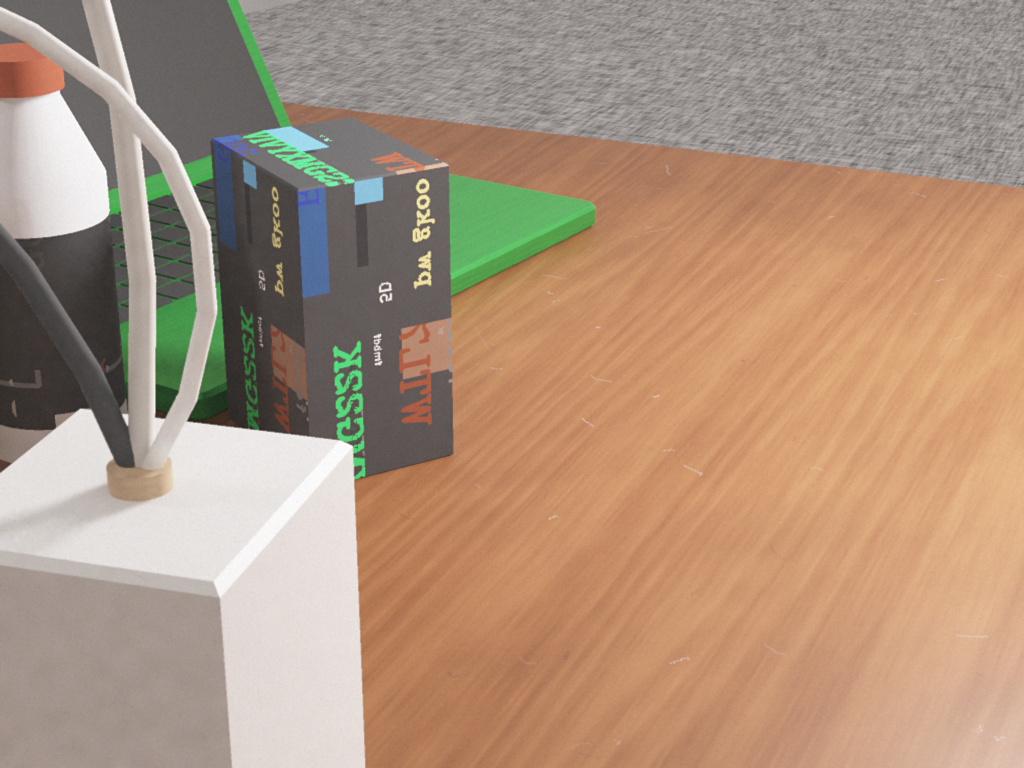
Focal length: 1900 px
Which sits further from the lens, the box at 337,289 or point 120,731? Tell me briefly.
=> That's the box at 337,289.
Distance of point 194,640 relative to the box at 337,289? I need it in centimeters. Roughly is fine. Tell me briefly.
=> 33 cm
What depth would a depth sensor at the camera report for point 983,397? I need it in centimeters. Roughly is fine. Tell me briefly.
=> I'd estimate 77 cm.
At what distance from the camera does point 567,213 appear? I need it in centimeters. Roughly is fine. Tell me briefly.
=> The camera is 96 cm from point 567,213.
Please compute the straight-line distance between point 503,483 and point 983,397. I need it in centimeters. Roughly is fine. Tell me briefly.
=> About 21 cm apart.
